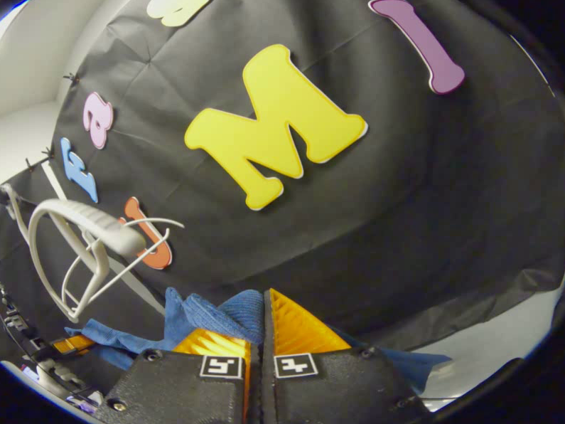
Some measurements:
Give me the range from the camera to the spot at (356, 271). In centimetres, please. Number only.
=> 57.1
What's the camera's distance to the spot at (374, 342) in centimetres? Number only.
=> 80.8
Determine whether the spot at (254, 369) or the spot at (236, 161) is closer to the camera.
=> spot at (254, 369)
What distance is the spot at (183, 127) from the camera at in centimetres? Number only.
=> 49.9
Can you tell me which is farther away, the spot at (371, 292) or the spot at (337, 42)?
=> spot at (371, 292)
